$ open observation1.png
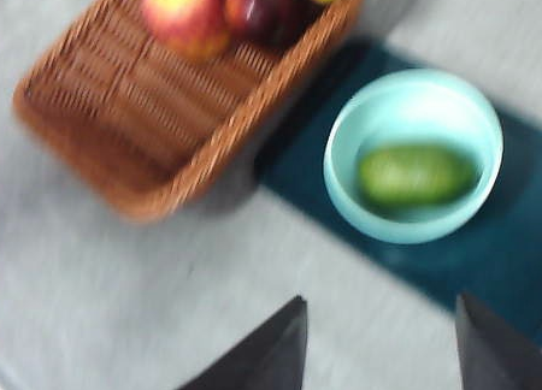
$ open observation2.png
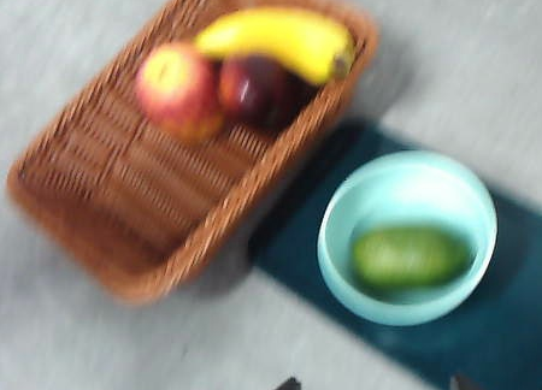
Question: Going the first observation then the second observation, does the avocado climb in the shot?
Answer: no

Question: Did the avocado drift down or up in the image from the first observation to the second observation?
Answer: down

